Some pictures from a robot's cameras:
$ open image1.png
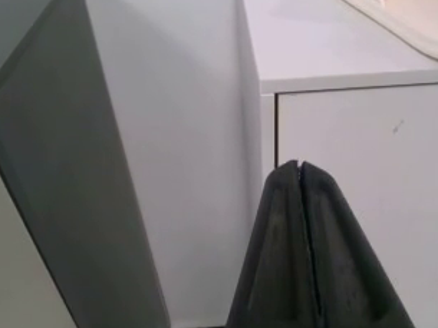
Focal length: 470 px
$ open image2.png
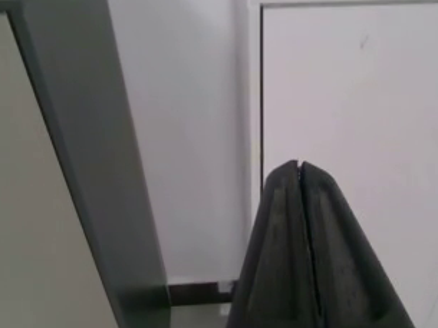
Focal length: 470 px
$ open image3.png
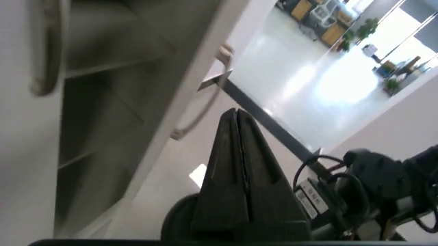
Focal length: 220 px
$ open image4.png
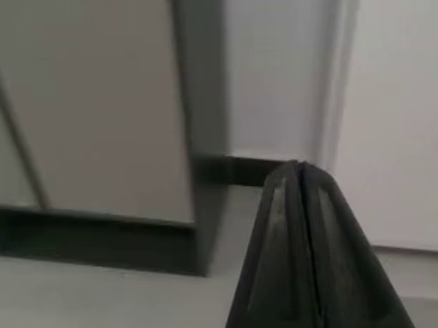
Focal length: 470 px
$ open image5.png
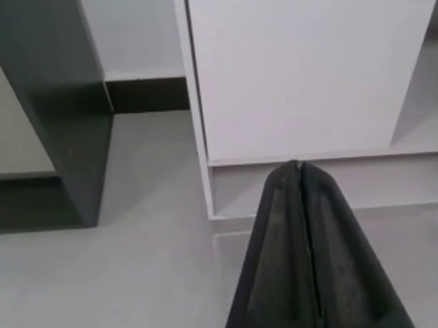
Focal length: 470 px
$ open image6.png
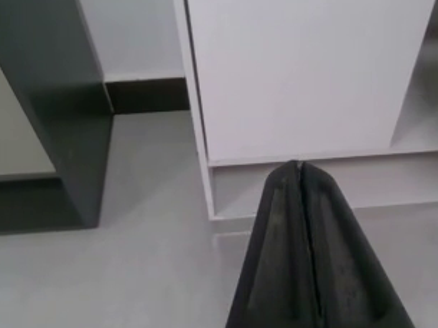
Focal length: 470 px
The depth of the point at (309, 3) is 0.483 metres.
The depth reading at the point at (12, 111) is 0.582 metres.
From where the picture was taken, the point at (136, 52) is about 0.871 metres away.
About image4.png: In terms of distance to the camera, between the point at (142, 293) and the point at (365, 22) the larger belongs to the point at (142, 293).
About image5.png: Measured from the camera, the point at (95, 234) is 0.777 metres away.
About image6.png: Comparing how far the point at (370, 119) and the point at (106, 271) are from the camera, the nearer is the point at (370, 119).
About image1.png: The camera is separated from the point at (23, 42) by 0.422 metres.
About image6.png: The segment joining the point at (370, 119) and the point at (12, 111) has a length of 0.442 metres.
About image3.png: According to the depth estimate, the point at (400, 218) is 0.267 metres from the camera.
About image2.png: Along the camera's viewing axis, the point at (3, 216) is 0.539 metres out.
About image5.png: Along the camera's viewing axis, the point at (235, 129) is 0.615 metres out.
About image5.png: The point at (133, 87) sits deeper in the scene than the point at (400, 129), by 0.241 metres.
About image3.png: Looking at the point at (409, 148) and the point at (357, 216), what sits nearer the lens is the point at (357, 216).
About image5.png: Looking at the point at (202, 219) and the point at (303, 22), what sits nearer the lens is the point at (303, 22).
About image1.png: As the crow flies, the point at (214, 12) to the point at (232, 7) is 0.022 metres.
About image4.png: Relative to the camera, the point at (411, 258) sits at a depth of 0.840 metres.
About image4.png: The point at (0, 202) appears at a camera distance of 0.835 metres.
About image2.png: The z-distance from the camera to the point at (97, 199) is 0.585 metres.
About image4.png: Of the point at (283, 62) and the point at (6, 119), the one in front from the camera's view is the point at (6, 119).
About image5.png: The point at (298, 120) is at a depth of 0.605 metres.
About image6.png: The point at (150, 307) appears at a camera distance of 0.686 metres.
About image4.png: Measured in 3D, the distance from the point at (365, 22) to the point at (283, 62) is 0.377 metres.
